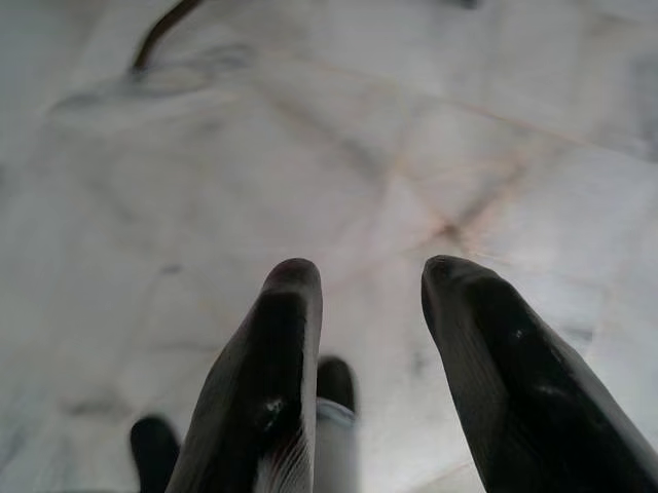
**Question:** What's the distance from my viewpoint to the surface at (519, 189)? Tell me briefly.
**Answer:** Looks like 67.1 cm.

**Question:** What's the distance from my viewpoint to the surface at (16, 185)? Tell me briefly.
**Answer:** Looks like 80.9 cm.

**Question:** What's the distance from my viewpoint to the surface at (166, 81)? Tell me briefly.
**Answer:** Looks like 82.2 cm.

